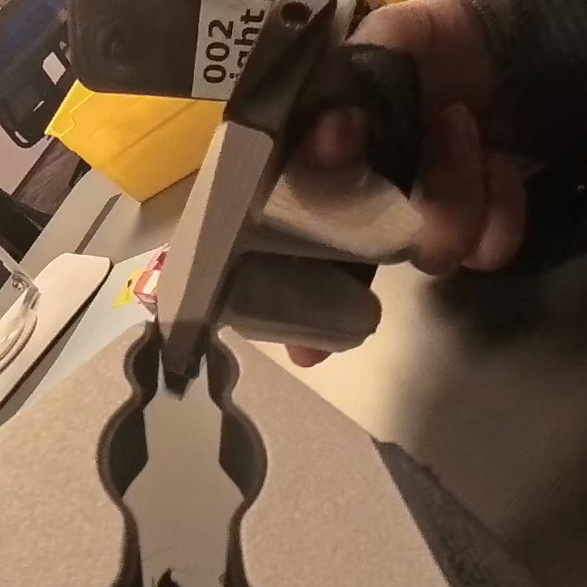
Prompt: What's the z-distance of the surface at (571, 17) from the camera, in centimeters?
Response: Around 21.3 centimeters.

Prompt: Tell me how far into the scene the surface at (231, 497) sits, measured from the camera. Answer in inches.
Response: The depth is 8.9 inches.

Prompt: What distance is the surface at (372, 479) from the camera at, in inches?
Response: The camera is 3.5 inches from the surface at (372, 479).

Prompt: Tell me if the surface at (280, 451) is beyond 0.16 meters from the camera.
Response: no

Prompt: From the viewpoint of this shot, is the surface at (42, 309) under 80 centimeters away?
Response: yes

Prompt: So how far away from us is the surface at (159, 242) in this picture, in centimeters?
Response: Depth: 46.2 centimeters.

